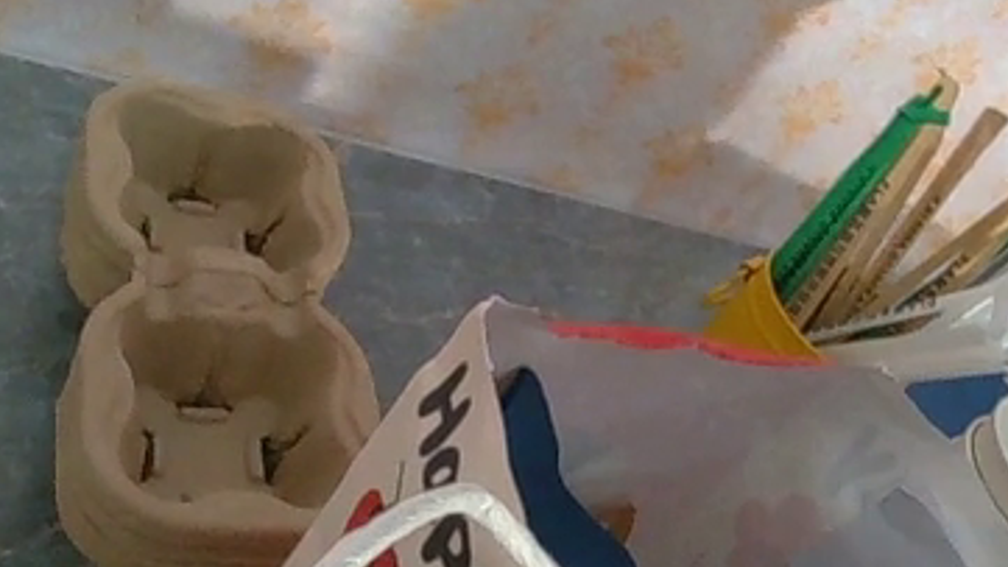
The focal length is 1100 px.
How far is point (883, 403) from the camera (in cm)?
25.3
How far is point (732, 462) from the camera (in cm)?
27.8
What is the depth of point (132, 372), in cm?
40.1
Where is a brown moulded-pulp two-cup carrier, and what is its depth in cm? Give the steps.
Location: (219, 403)
Opposite edges: (82, 336), (355, 345)
Span in the image = √((355 − 82)² + (345 − 336)²) = 273 px
True span ≈ 10.1 cm
Depth = focal length × true span ÷ span in the image = 1100 × 10.1 ÷ 273 = 40.7 cm
